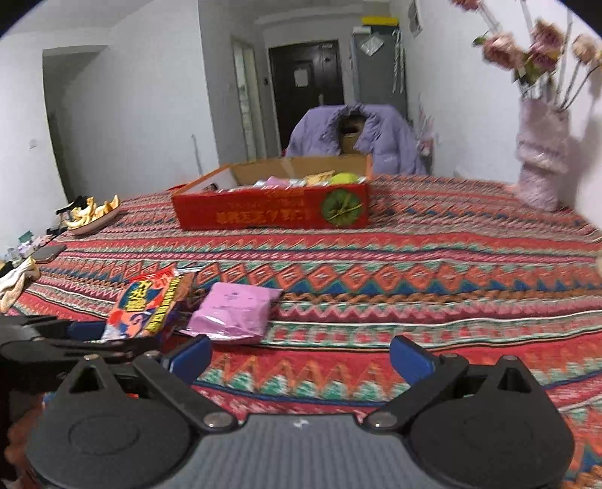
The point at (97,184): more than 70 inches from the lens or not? Yes
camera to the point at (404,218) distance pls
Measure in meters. 0.407
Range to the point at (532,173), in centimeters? 40.3
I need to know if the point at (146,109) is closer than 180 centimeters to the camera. No
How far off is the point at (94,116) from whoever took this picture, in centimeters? 245.2
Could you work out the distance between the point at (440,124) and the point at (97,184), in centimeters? 410.8
